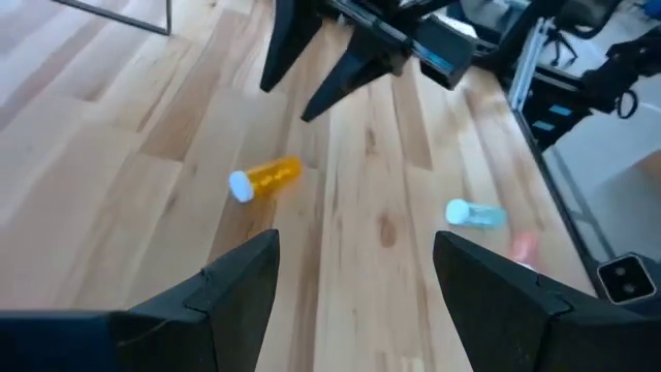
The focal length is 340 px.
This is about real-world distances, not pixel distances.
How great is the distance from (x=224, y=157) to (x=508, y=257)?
0.31m

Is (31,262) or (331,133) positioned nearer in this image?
(31,262)

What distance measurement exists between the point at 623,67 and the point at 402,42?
65.4 cm

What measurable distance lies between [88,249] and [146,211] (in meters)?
0.05

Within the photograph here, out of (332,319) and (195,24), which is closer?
(332,319)

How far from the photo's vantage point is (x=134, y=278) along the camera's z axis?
232 mm

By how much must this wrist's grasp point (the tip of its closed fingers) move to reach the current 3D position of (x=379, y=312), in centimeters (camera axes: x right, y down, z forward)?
(2.9, 8.3, 16.6)

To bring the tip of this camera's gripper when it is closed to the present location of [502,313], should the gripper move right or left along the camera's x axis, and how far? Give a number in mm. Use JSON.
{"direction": "right", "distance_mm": 27}

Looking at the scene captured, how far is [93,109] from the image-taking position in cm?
30.3

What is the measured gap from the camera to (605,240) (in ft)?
6.57

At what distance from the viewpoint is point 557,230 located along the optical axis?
41.3 centimetres

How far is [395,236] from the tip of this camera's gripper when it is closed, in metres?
0.23

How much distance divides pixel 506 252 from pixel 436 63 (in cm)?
23.7

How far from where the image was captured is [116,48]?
358 millimetres

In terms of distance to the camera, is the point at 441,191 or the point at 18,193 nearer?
the point at 18,193

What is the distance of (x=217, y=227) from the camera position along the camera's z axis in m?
0.27

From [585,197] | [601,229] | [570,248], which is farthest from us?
[585,197]

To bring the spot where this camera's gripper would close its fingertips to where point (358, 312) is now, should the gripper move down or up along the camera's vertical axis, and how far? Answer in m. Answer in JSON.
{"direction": "down", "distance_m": 0.081}

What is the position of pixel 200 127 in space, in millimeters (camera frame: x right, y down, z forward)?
(-131, -61, 331)

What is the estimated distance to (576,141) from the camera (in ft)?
8.79

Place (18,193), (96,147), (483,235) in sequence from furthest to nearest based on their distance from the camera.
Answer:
(483,235) → (96,147) → (18,193)

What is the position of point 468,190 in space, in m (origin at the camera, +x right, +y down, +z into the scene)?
(0.165, 0.002, 0.405)

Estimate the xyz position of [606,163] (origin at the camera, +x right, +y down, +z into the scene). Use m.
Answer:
(2.151, -0.196, 2.597)

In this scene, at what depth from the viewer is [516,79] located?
0.58 metres

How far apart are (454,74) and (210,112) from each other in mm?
242

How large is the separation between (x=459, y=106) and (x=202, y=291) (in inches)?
20.79

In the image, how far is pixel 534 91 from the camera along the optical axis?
0.66 meters
